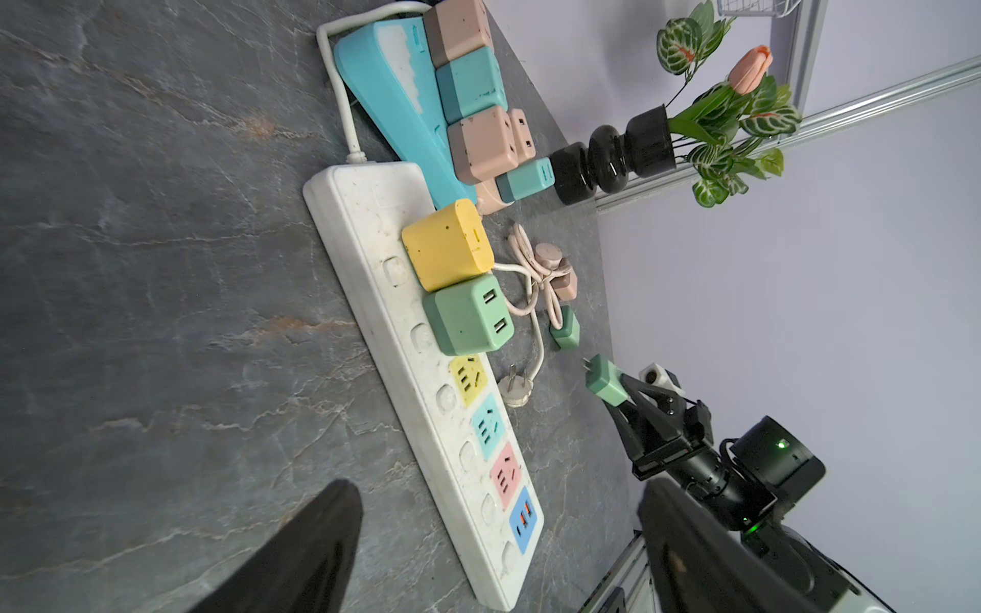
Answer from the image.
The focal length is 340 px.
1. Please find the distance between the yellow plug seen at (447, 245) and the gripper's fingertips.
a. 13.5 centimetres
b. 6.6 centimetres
a
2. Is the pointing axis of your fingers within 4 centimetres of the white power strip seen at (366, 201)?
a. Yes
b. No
b
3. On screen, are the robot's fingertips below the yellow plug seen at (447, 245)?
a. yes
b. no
a
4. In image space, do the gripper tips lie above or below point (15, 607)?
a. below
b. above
b
